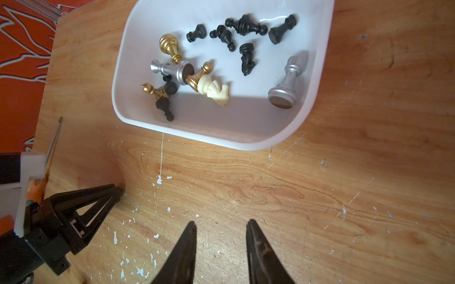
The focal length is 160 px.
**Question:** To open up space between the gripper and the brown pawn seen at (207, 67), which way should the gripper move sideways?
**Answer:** Right

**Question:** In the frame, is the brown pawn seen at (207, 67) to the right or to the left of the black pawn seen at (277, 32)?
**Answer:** Left

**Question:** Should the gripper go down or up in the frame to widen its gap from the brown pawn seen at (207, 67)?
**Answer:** Down

